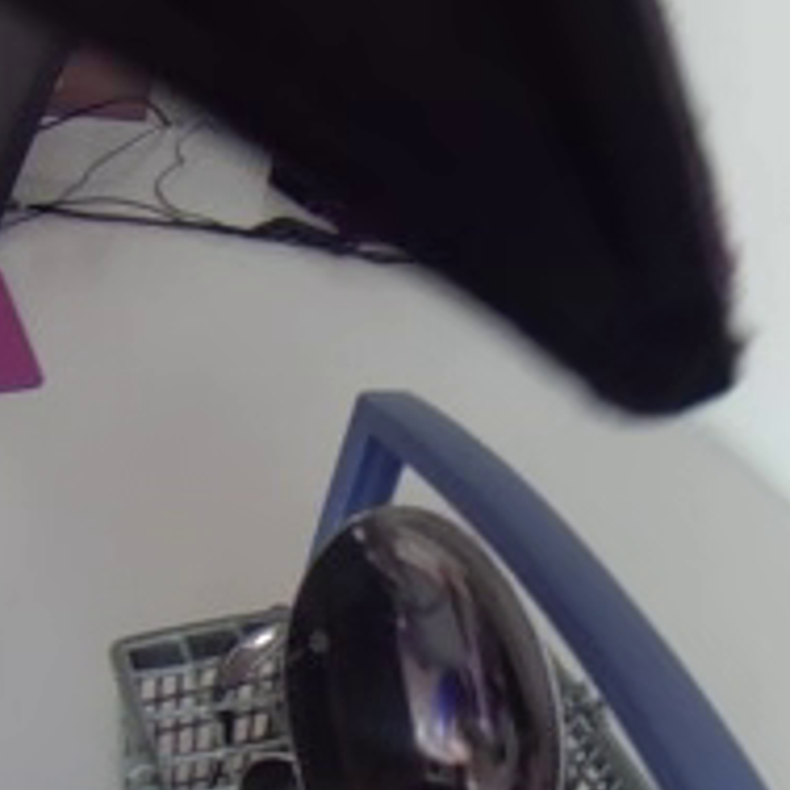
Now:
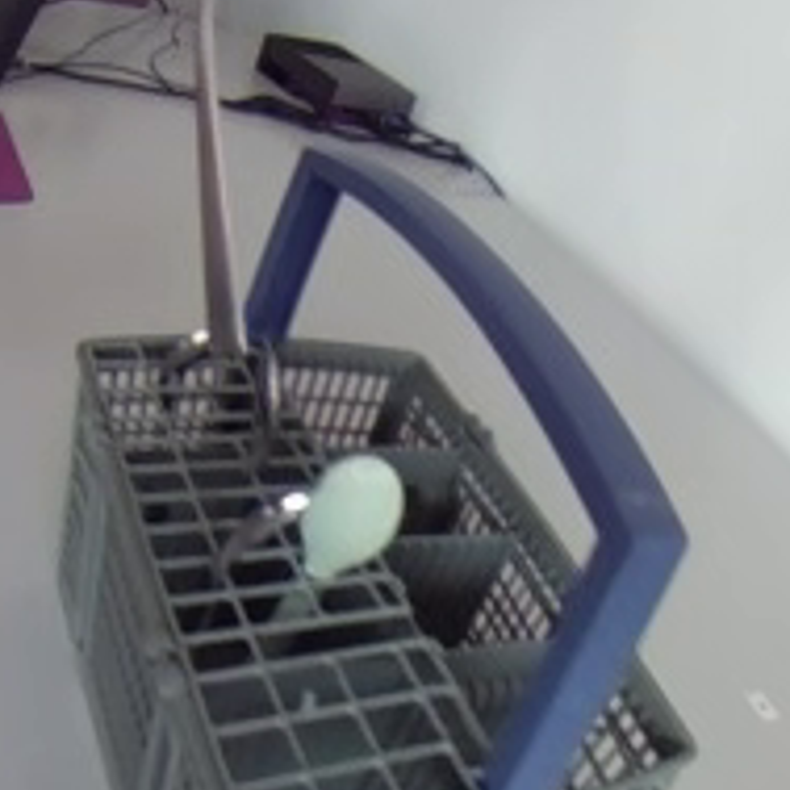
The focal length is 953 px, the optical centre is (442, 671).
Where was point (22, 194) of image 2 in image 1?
[30, 376]
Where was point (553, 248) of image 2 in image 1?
hidden
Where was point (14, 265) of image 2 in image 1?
[35, 458]
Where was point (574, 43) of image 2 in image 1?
hidden
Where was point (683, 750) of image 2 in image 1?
out of view
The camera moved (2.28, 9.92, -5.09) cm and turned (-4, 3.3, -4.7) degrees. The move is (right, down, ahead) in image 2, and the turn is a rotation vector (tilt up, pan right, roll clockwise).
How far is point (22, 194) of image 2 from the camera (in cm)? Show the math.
Same point in image 1: (30, 376)
Lens distortion: too large to triangulate
Depth by eye ≈ 63.1 cm
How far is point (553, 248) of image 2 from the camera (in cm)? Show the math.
Same point in image 1: hidden, so can't triangulate
Depth by eye ≈ 91.9 cm
